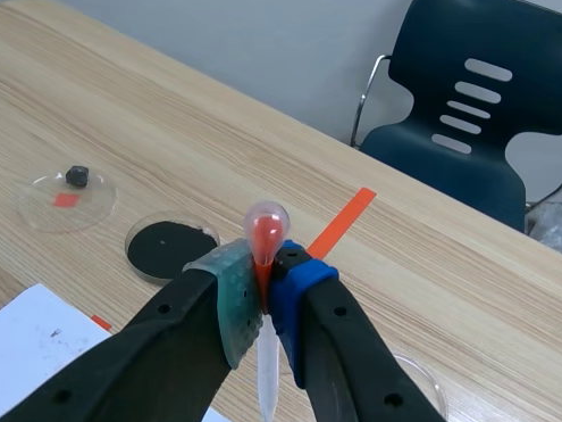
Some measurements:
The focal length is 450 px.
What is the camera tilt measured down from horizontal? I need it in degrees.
44
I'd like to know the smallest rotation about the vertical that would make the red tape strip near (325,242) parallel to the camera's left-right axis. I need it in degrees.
56
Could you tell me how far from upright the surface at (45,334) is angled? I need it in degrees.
89
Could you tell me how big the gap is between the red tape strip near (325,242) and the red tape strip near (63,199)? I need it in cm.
24.1
